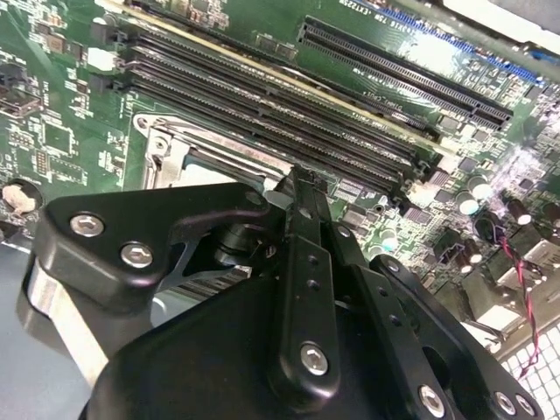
Would you say the spot at x=478, y=320 is behind the spot at x=331, y=39, depth-wise, from the camera's view?
=> yes
How far back from the lens is the socket @ x=189, y=154? Report lengths in inches.
=> 6.8 inches
how far away is the spot at x=237, y=16 from the camera in this shot
Report lengths in inches.
=> 5.5 inches
Given 2.7 inches, is the spot at x=548, y=245 nearer the camera than that?
=> no
For the log: distance between the spot at x=331, y=39 and the socket @ x=189, y=154? Report lengths in inches.
=> 3.4 inches
So how far away from us is the spot at x=442, y=103 in this picture? Report lengths in inches.
=> 5.3 inches
Camera distance of the spot at x=544, y=162? Report lengths in inches.
=> 6.0 inches
What's the distance from my viewpoint to the spot at x=254, y=212? Report lengths in inches.
=> 4.2 inches
